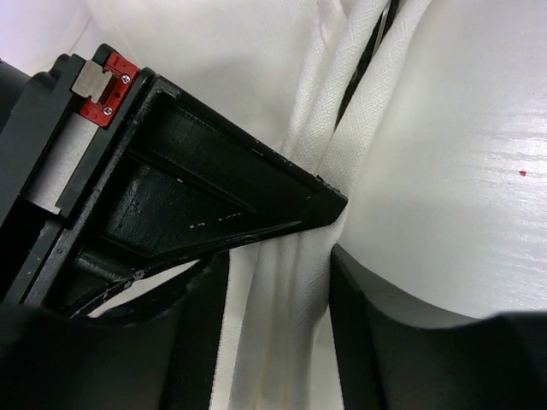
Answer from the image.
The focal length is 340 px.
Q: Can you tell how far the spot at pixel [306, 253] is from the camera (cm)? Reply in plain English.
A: It's about 14.6cm away.
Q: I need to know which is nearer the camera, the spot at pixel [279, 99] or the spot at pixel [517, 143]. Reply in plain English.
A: I'd say the spot at pixel [517, 143].
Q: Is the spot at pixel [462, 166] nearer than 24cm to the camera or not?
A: Yep
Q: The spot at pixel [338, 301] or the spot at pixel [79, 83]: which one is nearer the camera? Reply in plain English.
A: It looks like the spot at pixel [79, 83] is nearer.
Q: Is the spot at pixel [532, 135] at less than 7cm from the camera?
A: Nope
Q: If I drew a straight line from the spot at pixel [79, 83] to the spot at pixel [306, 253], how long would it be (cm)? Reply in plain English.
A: Approximately 10.2cm.
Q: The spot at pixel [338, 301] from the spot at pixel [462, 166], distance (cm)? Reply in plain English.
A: Somewhere around 7.0cm.
